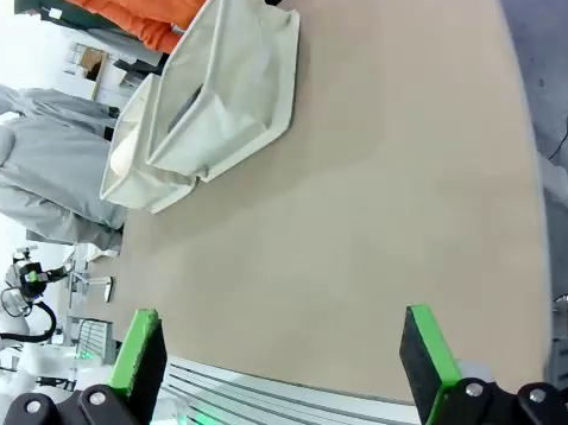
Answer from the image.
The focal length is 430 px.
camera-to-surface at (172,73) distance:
0.776 m
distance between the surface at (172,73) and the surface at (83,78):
4.363 m
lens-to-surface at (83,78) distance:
4.401 m
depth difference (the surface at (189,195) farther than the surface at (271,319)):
0.319 m
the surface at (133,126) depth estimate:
1.009 m
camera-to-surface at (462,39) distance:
0.348 m
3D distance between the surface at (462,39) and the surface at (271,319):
0.375 m
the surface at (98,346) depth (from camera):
2.195 m
